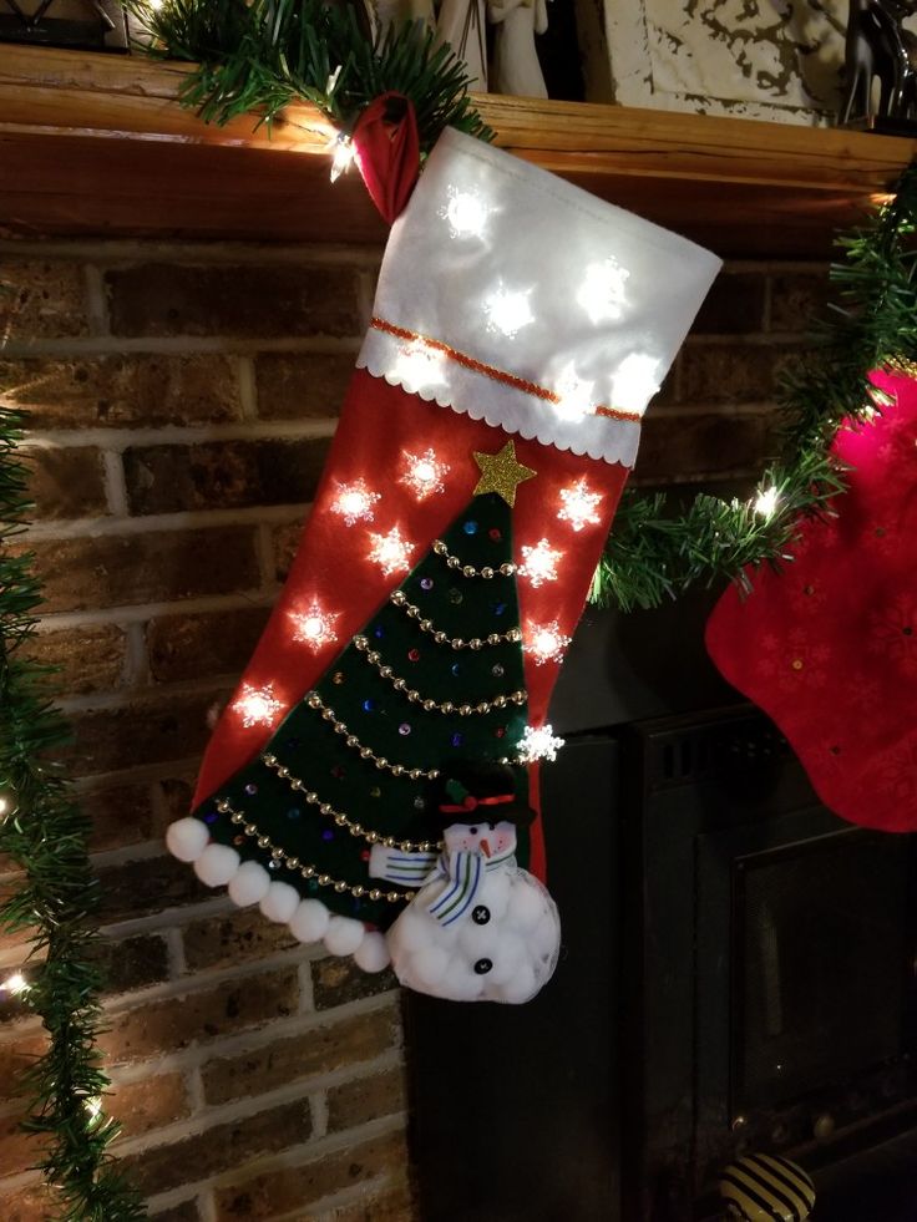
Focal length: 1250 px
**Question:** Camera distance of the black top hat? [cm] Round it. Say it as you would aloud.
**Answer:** seventy-eight centimetres

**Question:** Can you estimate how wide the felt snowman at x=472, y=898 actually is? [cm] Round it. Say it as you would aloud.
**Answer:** eleven centimetres

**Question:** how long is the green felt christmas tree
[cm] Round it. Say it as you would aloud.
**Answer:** twenty-seven centimetres

